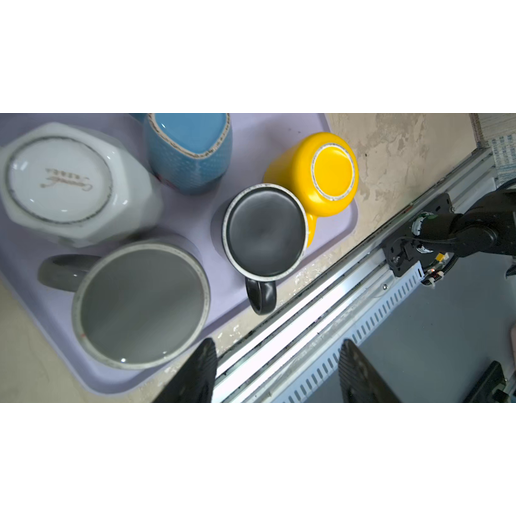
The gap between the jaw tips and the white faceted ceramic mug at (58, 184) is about 0.146 m.
